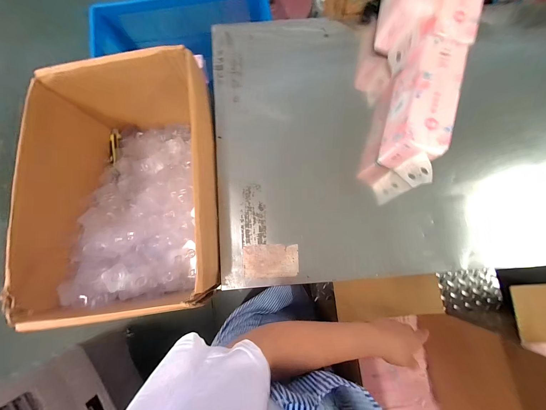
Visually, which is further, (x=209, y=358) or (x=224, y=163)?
(x=224, y=163)

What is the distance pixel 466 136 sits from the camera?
4.145ft

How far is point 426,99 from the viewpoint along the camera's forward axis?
18.58 inches

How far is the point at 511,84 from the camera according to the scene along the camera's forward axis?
1.007 m

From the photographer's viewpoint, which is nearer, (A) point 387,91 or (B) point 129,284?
(B) point 129,284

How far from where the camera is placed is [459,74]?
46.7 centimetres

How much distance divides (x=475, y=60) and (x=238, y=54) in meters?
1.374

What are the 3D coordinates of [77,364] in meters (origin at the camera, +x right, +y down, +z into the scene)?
(-0.744, 0.608, 0.878)

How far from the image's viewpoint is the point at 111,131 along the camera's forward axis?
74.1cm

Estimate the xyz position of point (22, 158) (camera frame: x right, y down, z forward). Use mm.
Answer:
(-536, -99, 494)

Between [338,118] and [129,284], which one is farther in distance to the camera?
[338,118]

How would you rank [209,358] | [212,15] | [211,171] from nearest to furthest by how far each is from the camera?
[209,358] < [211,171] < [212,15]

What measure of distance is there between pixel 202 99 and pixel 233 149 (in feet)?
0.437

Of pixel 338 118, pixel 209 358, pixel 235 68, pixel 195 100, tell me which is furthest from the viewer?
pixel 338 118

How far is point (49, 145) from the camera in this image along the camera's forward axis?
55.7cm

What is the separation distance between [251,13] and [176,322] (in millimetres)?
1626

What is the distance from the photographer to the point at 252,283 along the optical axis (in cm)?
52.1

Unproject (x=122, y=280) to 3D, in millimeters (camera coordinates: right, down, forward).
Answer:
(-369, 186, 565)

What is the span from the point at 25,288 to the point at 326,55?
3.030ft

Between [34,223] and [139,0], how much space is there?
1111mm

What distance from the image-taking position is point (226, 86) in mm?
610

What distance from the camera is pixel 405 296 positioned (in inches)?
21.73

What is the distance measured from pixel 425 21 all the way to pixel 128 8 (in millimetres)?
1248
